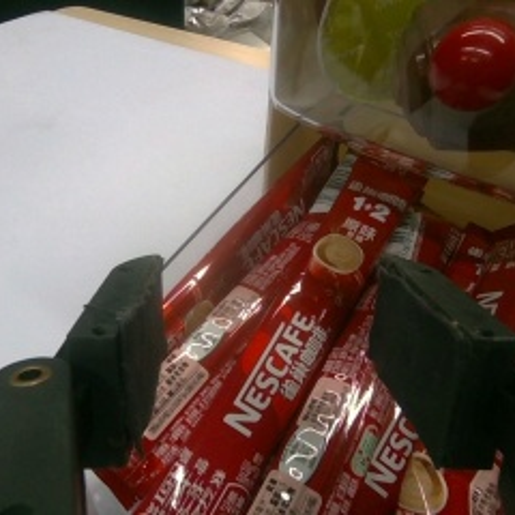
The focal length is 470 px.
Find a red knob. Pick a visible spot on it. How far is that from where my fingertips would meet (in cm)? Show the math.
Where the fingertips would meet: at (263, 293), depth ≈ 11.2 cm
Red knob: at (477, 63), depth ≈ 9.0 cm
Forward = object depth − fingertip depth = 9.0 − 11.2 = -2.2 cm
Right of the fingertips ≈ 4.0 cm
Down from the fingertips ≈ -4.6 cm
Total distance = √(forward² + right² + down²) = √((-2.2)² + 4.0² + (-4.6)²) = 6.5 cm
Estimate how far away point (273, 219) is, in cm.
16.5
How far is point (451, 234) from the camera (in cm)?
17.2
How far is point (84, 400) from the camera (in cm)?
6.9
